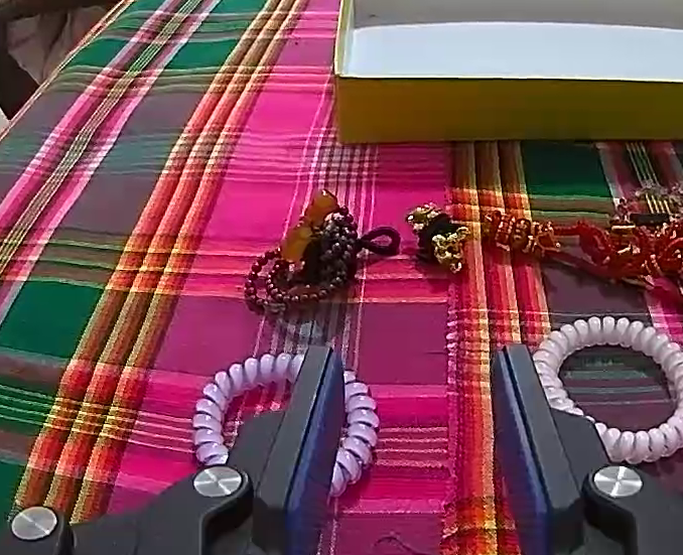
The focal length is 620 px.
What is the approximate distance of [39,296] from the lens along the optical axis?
21.8 centimetres

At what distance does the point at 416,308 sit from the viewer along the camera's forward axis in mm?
206

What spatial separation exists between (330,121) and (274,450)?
21.9cm

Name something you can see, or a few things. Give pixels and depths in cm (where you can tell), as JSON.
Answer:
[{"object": "red-and-gold knotted ornament", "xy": [632, 244], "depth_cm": 20.2}, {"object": "amber charm", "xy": [304, 258], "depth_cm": 20.8}, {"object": "white coiled spiral bracelet", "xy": [621, 386]}, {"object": "lilac coiled spiral bracelet", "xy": [228, 394]}]

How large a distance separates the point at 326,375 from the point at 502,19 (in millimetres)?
316

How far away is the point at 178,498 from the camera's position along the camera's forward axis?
8.0 cm

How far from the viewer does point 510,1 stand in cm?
35.1

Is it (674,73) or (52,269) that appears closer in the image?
(52,269)

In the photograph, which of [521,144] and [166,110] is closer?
[521,144]

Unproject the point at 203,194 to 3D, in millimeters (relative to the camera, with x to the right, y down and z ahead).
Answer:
(-58, -34, 255)

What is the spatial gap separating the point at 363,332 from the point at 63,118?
0.695 ft

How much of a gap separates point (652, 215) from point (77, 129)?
27.8 cm

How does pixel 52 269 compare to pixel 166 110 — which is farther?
pixel 166 110

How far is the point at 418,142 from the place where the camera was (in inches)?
10.58

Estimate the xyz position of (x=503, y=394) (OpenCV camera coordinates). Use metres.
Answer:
(0.028, 0.021, 0.107)

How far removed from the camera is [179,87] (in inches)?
12.59

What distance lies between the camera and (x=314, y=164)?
10.39 inches

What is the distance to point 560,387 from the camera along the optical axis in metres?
0.171
